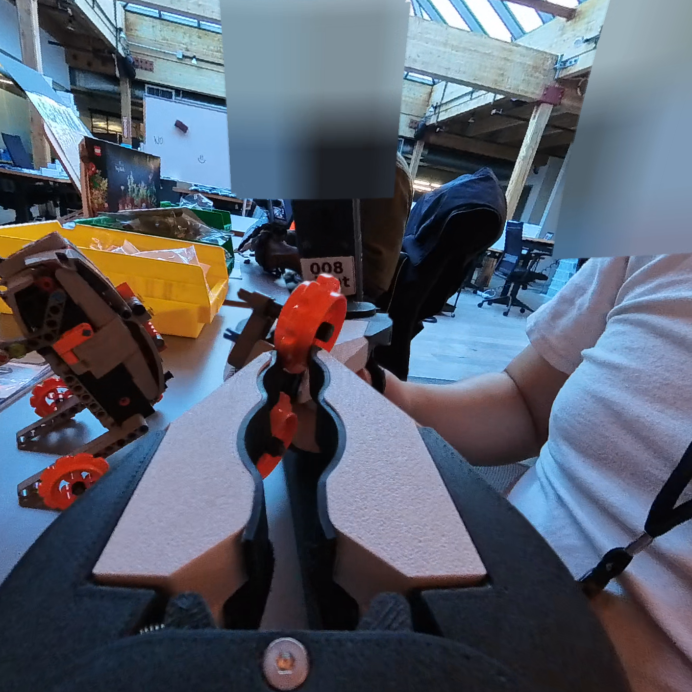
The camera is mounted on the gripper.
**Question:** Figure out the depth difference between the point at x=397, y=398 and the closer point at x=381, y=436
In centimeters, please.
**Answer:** 26.4 cm

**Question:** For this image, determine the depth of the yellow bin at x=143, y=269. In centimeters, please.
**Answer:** 48.3 cm

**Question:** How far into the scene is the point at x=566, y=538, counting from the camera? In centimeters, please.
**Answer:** 26.7 cm

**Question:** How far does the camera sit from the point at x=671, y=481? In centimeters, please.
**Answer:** 22.0 cm

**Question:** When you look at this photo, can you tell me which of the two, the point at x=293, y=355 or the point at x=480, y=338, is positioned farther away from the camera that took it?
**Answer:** The point at x=480, y=338

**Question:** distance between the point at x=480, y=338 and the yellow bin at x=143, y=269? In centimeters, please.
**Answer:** 372.7 cm

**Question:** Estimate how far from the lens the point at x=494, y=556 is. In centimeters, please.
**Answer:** 6.7 cm

